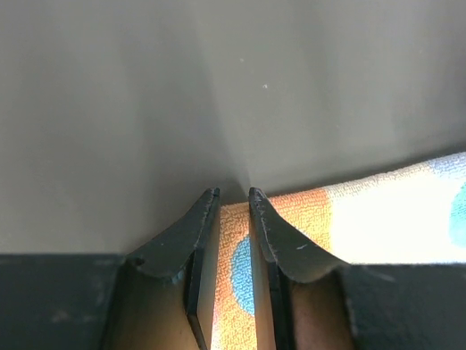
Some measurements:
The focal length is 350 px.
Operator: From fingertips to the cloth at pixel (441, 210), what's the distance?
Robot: 4.7 inches
